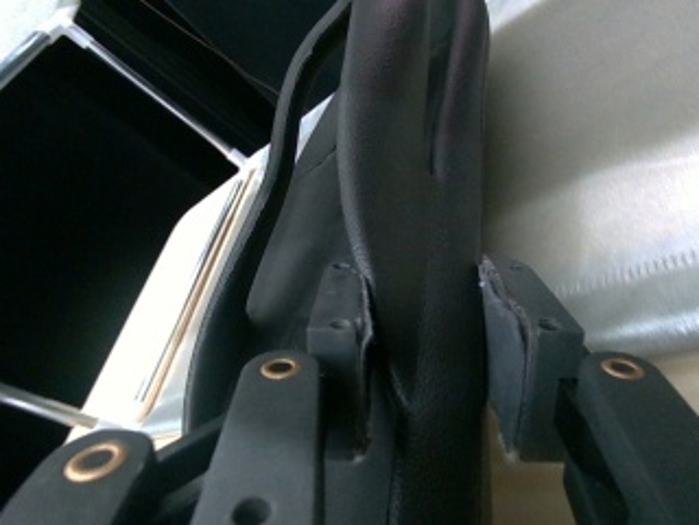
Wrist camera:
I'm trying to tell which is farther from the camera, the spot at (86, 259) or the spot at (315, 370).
The spot at (86, 259), it's more distant.
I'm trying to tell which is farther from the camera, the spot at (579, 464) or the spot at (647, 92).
The spot at (647, 92), it's more distant.
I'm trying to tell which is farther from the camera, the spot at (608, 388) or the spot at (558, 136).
The spot at (558, 136), it's more distant.
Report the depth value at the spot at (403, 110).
Estimated at 11.1 cm.
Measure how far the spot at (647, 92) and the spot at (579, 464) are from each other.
Just about 13.6 cm.
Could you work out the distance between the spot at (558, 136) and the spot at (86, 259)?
About 126.4 cm apart.
